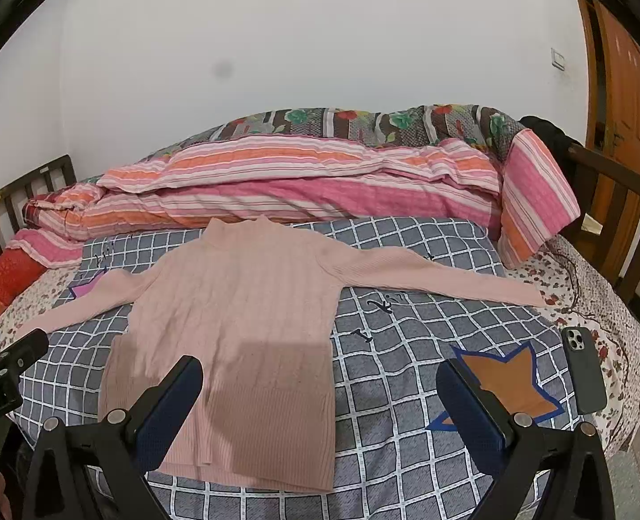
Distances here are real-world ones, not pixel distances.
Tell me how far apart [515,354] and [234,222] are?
1.970 ft

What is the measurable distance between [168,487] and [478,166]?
0.79 m

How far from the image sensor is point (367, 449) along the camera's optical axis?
0.723 feet

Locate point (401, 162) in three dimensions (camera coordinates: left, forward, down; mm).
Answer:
(-180, 567, -218)

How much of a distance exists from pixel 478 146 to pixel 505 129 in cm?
9.4

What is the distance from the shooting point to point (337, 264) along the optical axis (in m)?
0.48

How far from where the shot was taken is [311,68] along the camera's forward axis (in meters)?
0.64

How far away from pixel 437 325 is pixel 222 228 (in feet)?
1.51

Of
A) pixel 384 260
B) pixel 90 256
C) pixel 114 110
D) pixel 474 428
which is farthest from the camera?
pixel 114 110

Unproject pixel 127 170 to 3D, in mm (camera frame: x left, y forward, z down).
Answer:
(554, 624, -272)

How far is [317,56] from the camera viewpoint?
61.8 cm

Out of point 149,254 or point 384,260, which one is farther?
point 149,254

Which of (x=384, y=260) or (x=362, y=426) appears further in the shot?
(x=384, y=260)

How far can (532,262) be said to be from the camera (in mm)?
492

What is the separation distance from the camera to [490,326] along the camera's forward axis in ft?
1.08

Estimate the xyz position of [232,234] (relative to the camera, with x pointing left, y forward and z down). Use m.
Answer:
(0.186, 0.564, -0.055)

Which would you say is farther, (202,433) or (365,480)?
(202,433)

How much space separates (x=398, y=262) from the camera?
0.46 meters

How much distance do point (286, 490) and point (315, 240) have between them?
1.430ft

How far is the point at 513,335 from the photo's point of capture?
12.07 inches

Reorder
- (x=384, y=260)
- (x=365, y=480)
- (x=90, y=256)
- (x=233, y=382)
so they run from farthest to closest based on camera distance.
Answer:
(x=90, y=256)
(x=384, y=260)
(x=233, y=382)
(x=365, y=480)

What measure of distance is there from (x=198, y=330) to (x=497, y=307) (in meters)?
0.46

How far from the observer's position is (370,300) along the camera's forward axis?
40.5 centimetres
